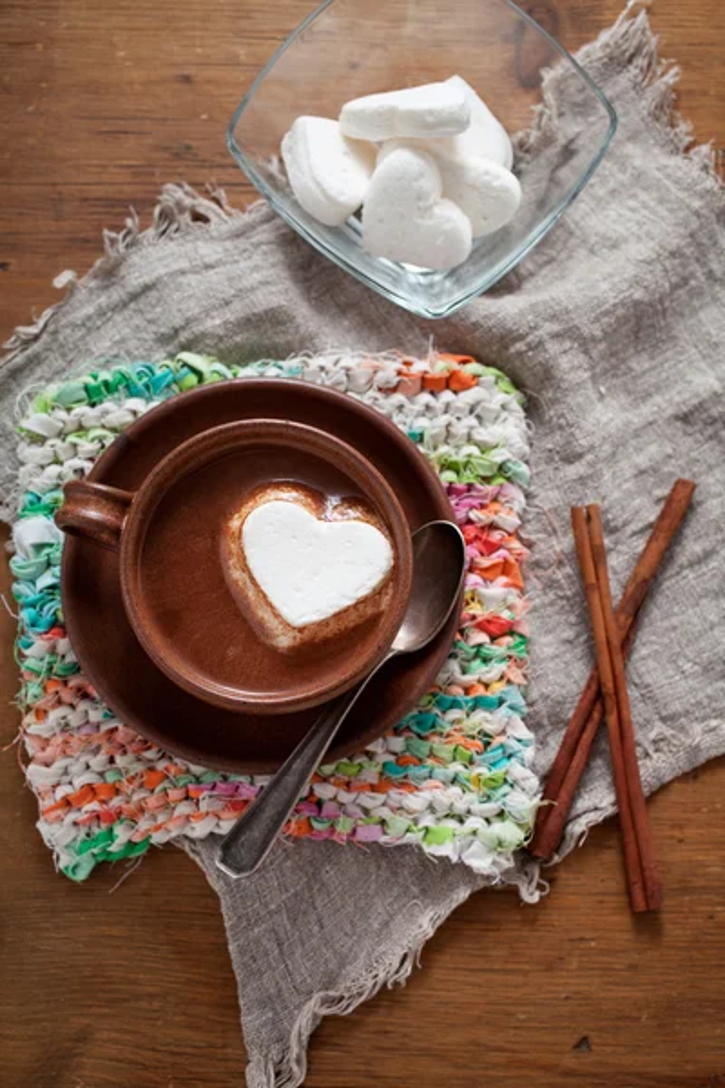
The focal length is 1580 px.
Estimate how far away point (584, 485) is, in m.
0.665
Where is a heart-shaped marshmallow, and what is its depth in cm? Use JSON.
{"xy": [312, 561], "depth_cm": 56.5}
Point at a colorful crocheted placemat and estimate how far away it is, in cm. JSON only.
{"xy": [367, 789], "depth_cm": 62.9}
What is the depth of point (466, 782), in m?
0.631
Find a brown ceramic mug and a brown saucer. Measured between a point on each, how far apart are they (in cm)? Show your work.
Brown ceramic mug: pixel (194, 561), depth: about 57.4 cm
Brown saucer: pixel (120, 641), depth: about 59.8 cm
Difference across the image: about 4.3 cm
Depth difference = 59.8 - 57.4 = 2.4 cm
Straight-line distance = sqrt(difference across the image^2 + depth difference^2) = sqrt(4.3^2 + 2.4^2) = 4.9 cm
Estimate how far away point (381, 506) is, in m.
0.569
